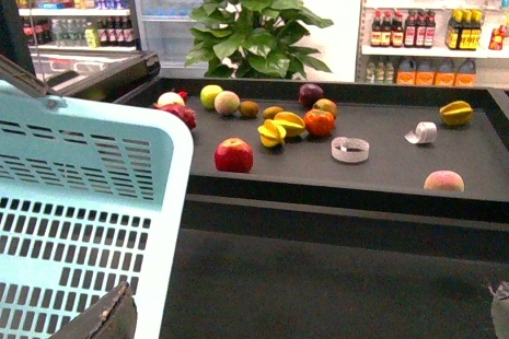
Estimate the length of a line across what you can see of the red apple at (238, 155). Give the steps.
Real span ~ 9.0 cm
Opposite edges: (215, 155), (252, 155)
Span in the image = 252 - 215 = 37 px
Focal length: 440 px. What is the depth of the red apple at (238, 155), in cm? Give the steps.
Distance from the camera = focal length * real span / span in the image = 440 * 9.0 / 37 = 107.0 cm
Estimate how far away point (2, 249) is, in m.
0.543
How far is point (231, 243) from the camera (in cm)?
82.9
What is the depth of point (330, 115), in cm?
126.2
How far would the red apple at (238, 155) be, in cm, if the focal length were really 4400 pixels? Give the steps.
Distance from the camera = focal length * real span / span in the image = 4400 * 9.0 / 37 = 1070.3 cm
